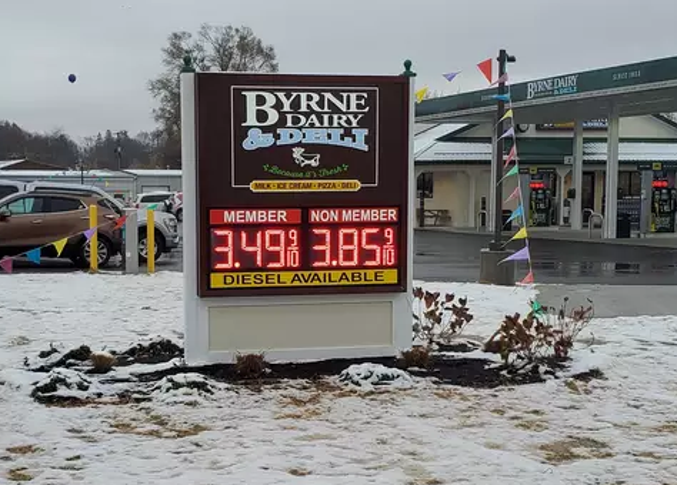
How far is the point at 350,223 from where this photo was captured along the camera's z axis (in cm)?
810

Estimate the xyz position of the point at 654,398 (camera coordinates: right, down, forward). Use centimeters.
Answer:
(256, 126, 706)

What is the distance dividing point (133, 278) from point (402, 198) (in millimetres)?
9212

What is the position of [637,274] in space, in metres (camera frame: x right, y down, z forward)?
(6.16, 0.66, 17.81)

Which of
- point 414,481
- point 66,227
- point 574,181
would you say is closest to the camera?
point 414,481

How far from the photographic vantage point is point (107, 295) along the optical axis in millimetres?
13740

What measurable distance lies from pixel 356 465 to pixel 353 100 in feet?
12.4

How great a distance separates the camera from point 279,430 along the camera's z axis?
6263 millimetres

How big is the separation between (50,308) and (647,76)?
19.2m

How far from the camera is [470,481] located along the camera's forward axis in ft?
17.0

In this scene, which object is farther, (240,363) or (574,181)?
(574,181)

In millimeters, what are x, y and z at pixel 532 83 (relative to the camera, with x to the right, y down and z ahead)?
(6833, -5623, 30342)

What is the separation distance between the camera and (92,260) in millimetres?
17629

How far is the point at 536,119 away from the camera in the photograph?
3555cm

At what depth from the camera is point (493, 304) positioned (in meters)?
12.7

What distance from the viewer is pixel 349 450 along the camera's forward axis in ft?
19.0

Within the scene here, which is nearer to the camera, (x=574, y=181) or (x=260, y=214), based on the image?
(x=260, y=214)

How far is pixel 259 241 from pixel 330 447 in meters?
2.55

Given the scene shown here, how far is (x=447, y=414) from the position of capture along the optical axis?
6689mm

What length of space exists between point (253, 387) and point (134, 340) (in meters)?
2.56

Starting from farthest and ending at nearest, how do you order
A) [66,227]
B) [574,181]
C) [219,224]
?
[574,181], [66,227], [219,224]

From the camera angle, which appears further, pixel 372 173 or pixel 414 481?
pixel 372 173

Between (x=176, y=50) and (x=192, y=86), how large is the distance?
182ft
